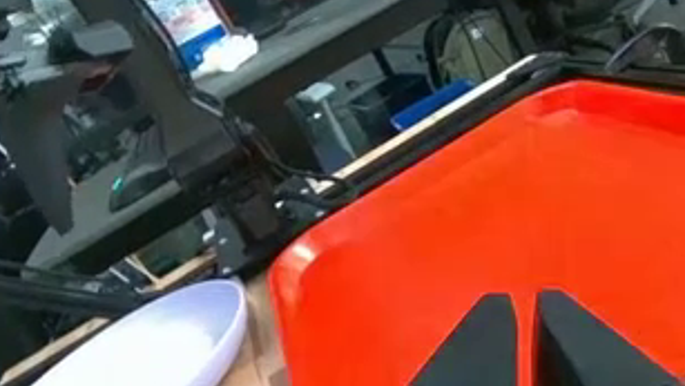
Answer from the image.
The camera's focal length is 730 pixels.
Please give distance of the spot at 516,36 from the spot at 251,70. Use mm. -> Looks like 2257 mm.
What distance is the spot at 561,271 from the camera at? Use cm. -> Somewhere near 45.5 cm.
